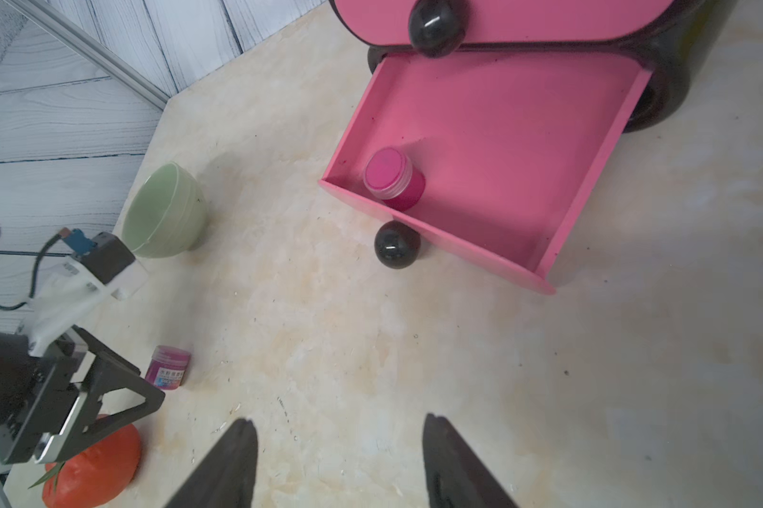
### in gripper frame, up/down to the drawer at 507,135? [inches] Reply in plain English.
2.1 inches up in the tool frame.

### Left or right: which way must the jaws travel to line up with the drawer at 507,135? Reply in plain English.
Right, judging by the image.

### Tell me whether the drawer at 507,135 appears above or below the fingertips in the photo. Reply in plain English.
In the photo, the drawer at 507,135 is above the fingertips.

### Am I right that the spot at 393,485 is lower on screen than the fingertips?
Yes.

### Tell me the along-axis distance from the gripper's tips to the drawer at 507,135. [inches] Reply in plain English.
Something like 5.6 inches.

